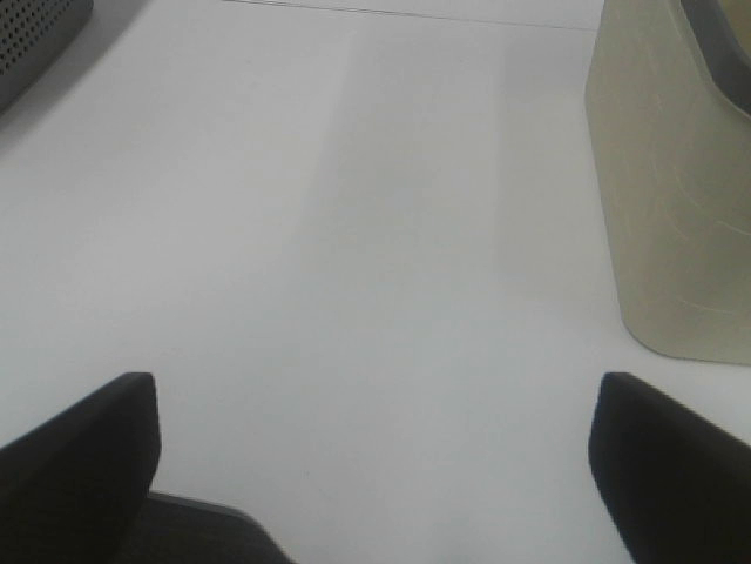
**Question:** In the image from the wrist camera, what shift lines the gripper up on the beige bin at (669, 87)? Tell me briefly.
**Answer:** It needs 171 millimetres right and 45 millimetres up.

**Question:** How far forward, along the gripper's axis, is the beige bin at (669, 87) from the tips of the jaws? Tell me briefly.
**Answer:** About 244 millimetres along the axis.

